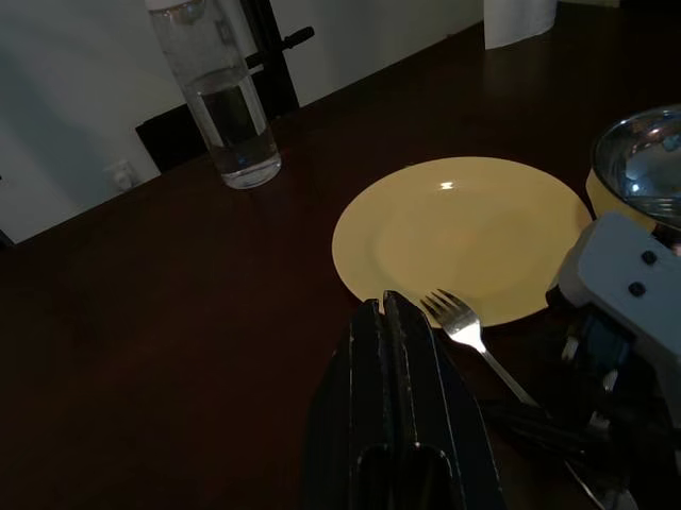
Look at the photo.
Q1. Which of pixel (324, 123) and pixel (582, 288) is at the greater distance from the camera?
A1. pixel (324, 123)

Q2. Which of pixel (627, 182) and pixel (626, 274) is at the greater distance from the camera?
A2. pixel (627, 182)

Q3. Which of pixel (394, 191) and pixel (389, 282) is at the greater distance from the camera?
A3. pixel (394, 191)

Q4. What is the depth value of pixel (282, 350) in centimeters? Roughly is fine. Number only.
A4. 31

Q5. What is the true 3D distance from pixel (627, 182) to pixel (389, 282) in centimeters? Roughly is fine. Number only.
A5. 18

